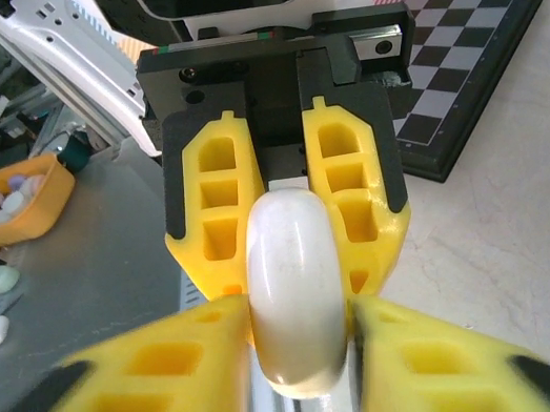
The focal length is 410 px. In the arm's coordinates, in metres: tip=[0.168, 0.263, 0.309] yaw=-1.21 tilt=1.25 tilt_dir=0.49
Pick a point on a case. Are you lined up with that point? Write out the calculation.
Case: pixel (292, 275)
Spot straight below the gripper: (299, 316)
Offset right in the image ≈ 0.004 m
Offset up in the image ≈ 0.002 m
Image right, in the arm's axes = (cos(yaw), sin(yaw)) = (cos(-1.21), sin(-1.21)) = (0.353, -0.936)
Image up, in the arm's axes = (-sin(yaw), cos(yaw)) = (0.936, 0.353)
Move = offset right × image right + offset up × image up = 0.004 × (0.353, -0.936) + 0.002 × (0.936, 0.353) = (0.003, -0.003) m
Goal = tip + move = (0.168, 0.263) + (0.003, -0.003) = (0.171, 0.260) m
Distance to move = √(0.003² + (-0.003)²) = 0.004 m
Lined up (within 0.02 m)? 0.004 < 0.02, so yes
